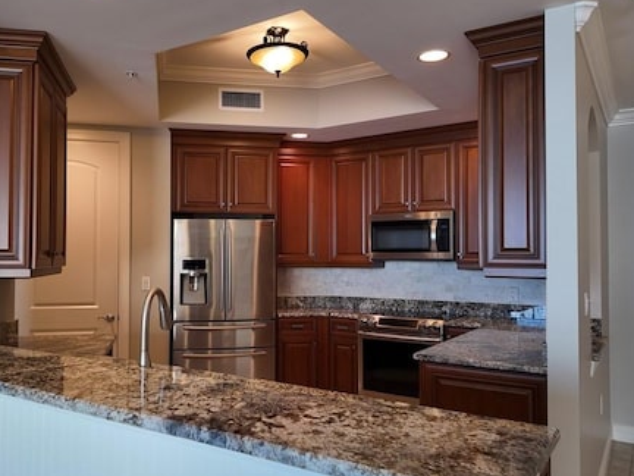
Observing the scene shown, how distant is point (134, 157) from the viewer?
4292 mm

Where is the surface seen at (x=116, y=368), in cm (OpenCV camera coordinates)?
(-59, 38, 149)

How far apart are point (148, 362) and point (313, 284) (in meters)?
3.62

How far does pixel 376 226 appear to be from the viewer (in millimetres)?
4691

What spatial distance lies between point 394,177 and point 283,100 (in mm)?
1172

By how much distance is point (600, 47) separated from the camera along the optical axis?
108 inches

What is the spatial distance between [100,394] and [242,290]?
3.14 metres

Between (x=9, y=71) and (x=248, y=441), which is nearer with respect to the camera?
(x=248, y=441)

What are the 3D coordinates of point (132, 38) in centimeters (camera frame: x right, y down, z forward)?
(-91, -99, 251)

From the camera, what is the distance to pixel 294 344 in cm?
457

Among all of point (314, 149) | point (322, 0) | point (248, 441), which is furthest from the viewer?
point (314, 149)

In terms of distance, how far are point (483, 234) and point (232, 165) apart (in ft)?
8.17

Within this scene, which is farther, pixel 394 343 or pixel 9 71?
pixel 394 343

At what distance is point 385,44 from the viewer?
8.80ft

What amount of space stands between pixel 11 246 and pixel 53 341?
0.79 m

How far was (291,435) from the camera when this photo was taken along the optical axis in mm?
957

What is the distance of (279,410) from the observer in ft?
3.65

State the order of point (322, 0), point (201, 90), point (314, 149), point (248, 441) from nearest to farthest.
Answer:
1. point (248, 441)
2. point (322, 0)
3. point (201, 90)
4. point (314, 149)

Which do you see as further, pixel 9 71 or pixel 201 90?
pixel 201 90

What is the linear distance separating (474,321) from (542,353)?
1657 millimetres

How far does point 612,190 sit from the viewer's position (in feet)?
13.8

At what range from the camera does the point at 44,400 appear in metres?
1.20

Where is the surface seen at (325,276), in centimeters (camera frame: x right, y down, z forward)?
(7, 38, 515)
